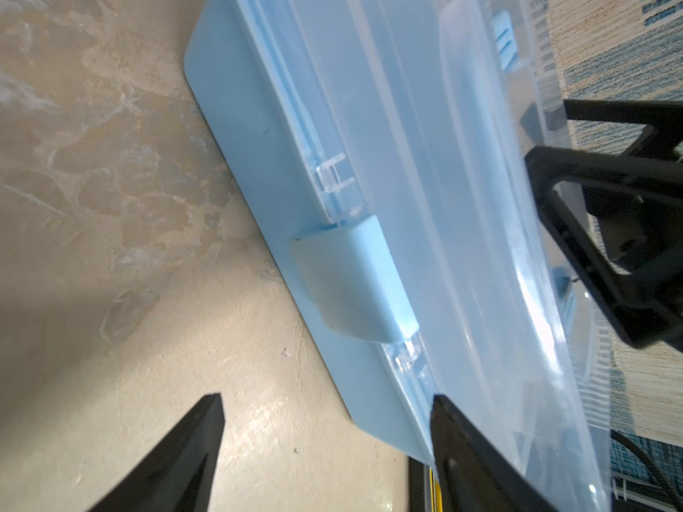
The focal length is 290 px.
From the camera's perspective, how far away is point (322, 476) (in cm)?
18.4

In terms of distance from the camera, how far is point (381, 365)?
0.138 metres

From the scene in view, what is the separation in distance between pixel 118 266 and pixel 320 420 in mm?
143

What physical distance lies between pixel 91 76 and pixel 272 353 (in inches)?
5.91

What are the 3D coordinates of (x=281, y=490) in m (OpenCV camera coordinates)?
(-0.034, 0.123, 0.163)

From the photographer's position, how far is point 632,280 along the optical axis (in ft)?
0.375

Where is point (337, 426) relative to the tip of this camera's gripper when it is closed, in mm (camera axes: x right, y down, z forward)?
(3, 59, 101)

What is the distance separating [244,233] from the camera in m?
0.158

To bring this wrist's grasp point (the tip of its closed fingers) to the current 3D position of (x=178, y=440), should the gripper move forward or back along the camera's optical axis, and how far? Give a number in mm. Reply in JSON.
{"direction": "back", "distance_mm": 24}

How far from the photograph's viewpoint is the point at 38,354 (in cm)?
9.9

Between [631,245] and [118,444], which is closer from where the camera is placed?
[118,444]

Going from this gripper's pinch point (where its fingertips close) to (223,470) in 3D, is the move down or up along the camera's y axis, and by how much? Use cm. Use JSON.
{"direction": "down", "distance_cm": 5.1}

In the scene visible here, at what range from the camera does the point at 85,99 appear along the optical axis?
0.112 metres

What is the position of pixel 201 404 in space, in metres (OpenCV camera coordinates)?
(-0.042, 0.042, 0.085)

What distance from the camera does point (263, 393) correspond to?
159 millimetres

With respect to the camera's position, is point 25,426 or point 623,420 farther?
point 623,420

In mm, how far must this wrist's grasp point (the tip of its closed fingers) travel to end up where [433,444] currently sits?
37

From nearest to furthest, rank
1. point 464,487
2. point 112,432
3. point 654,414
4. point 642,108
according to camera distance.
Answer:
point 464,487
point 112,432
point 642,108
point 654,414

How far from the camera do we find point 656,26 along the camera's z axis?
0.379 metres

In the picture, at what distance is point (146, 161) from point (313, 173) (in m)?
0.089

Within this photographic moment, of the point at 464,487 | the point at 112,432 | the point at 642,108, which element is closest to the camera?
the point at 464,487

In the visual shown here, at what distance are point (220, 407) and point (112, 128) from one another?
0.118 m

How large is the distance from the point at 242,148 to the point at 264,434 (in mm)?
143

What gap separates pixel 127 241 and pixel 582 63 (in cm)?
59.7

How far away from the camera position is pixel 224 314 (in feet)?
0.479

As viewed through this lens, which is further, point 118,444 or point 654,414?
point 654,414

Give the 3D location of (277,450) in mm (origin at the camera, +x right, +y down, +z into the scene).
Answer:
(-37, 103, 163)
